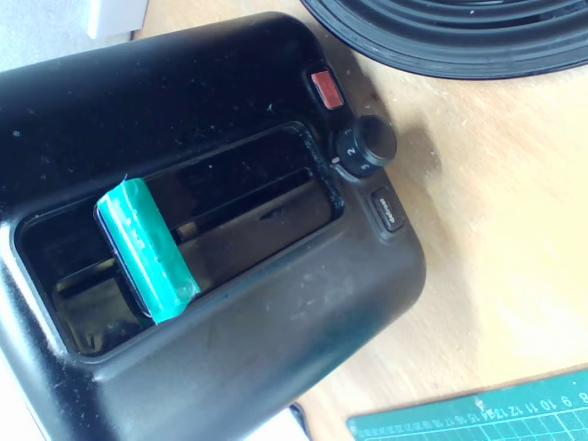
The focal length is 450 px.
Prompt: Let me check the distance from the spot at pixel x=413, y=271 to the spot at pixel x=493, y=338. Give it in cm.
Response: about 7.5 cm

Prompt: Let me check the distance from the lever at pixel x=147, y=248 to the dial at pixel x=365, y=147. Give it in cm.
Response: about 13.5 cm

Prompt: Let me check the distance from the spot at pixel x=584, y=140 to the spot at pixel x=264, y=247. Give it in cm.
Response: about 16.0 cm

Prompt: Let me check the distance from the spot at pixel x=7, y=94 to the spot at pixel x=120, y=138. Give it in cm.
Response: about 4.8 cm

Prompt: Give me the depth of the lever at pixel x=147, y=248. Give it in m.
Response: about 0.169 m

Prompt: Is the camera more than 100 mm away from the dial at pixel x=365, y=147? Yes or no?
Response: yes

